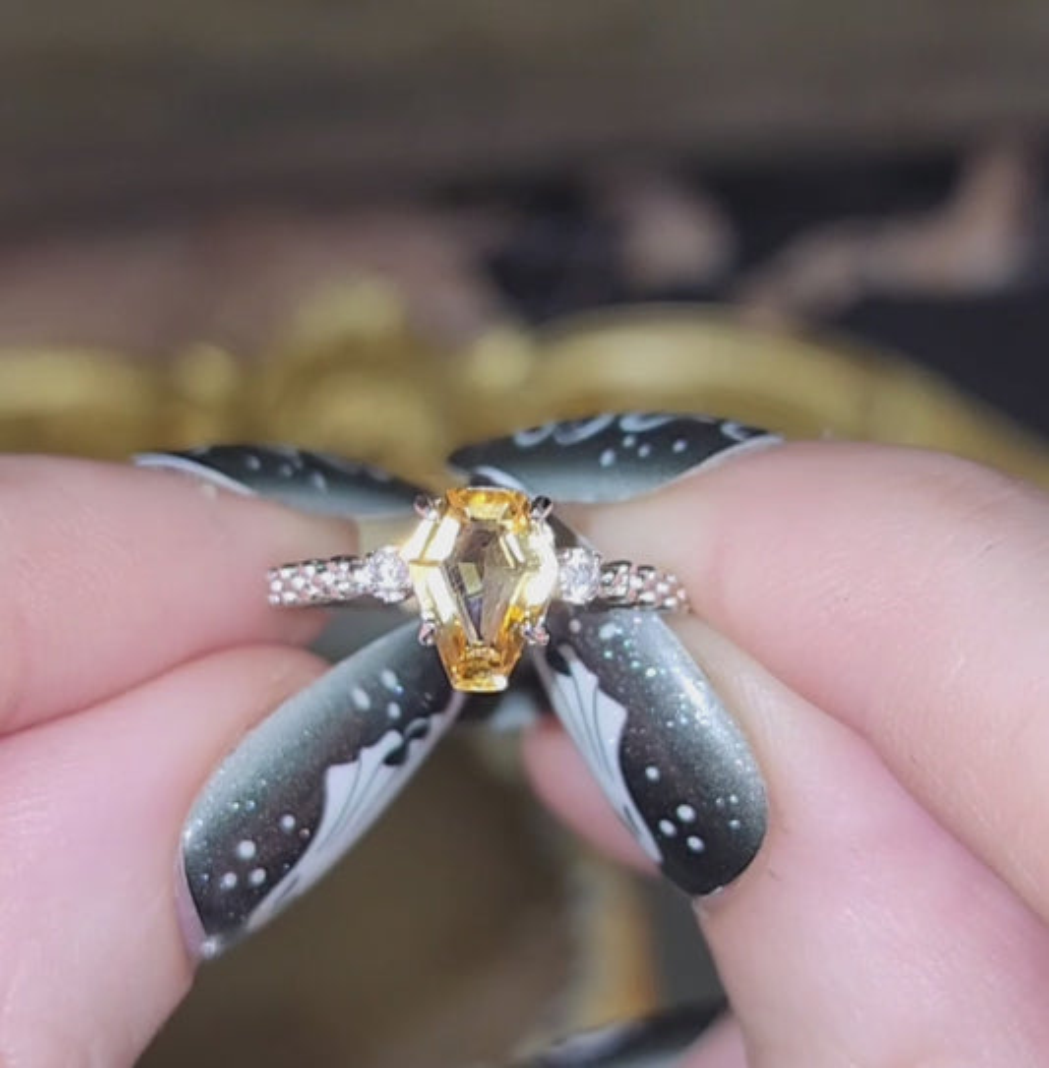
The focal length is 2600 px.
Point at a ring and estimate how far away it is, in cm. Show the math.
Pixel: (481, 581)
Opposite edges: (268, 577), (678, 581)
Size in the image = √((678 − 268)² + (581 − 577)²) = 410 px
Real size ≈ 1.9 cm
Depth = focal length × real size ÷ size in the image = 2600 × 1.9 ÷ 410 = 12.0 cm
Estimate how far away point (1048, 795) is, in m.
0.12
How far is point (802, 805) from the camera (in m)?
0.13
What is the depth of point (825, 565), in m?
0.13
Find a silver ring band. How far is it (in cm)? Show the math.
Pixel: (398, 585)
Opposite edges: (268, 577), (681, 589)
Size in the image = √((681 − 268)² + (589 − 577)²) = 413 px
Real size ≈ 2.0 cm
Depth = focal length × real size ÷ size in the image = 2600 × 2.0 ÷ 413 = 12.6 cm
